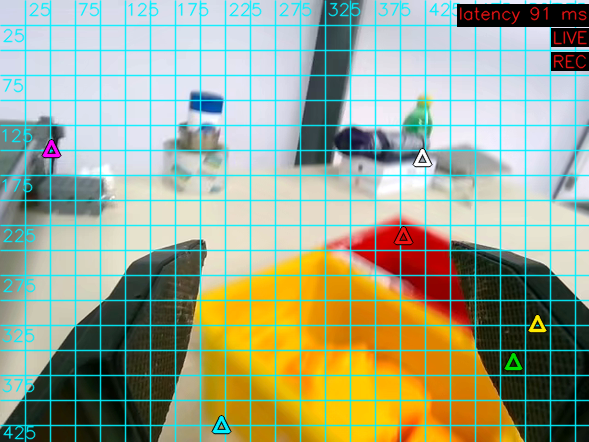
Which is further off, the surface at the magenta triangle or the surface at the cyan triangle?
the surface at the magenta triangle
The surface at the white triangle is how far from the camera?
710 mm
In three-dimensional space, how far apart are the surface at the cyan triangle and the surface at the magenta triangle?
429 mm
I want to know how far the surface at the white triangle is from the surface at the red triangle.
418 mm
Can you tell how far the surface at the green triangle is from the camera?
74 mm
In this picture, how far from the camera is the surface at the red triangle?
344 mm
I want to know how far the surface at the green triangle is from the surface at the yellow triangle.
12 mm
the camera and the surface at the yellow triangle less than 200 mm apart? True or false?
true
